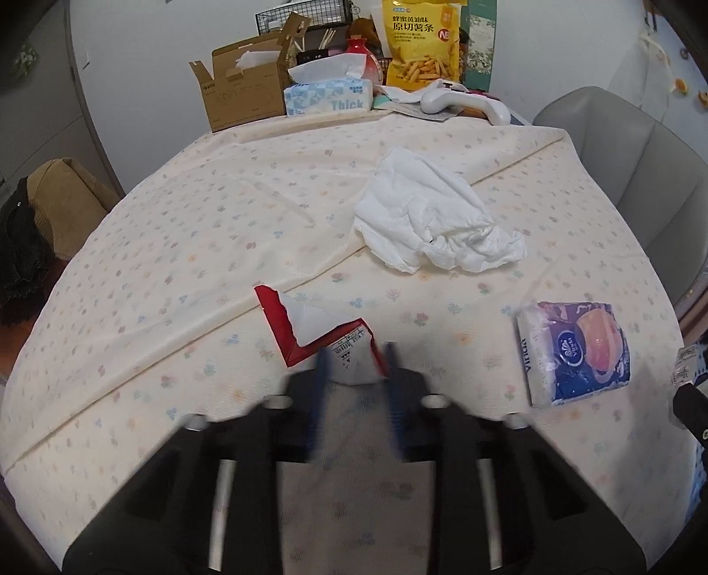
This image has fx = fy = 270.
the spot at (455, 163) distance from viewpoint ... 24 cm
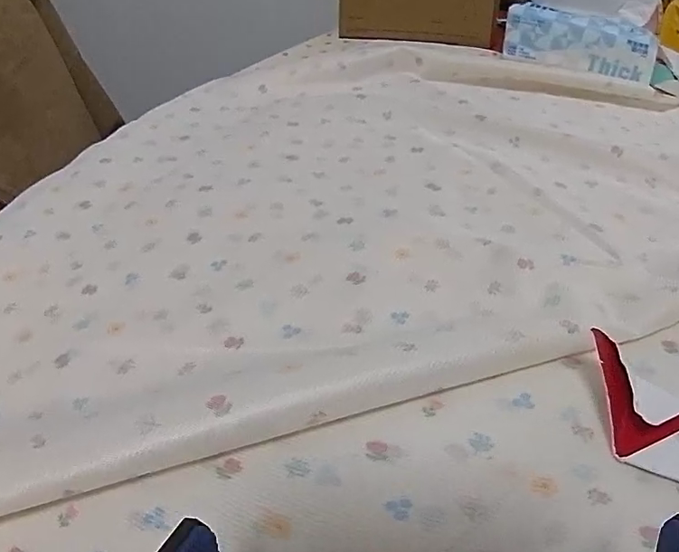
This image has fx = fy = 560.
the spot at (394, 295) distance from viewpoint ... 22 cm
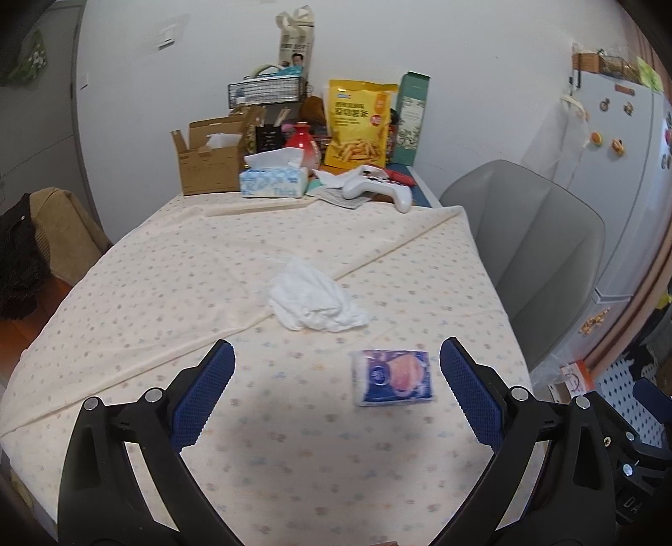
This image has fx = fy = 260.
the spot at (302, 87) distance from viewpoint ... 71 cm
